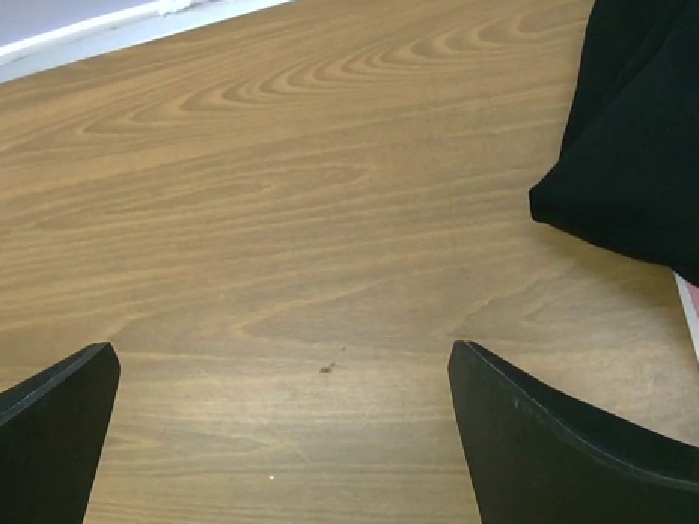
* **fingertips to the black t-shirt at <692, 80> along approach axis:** 5.3 in
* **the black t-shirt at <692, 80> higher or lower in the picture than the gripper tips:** higher
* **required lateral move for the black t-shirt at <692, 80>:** right
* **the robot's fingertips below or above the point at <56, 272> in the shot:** below
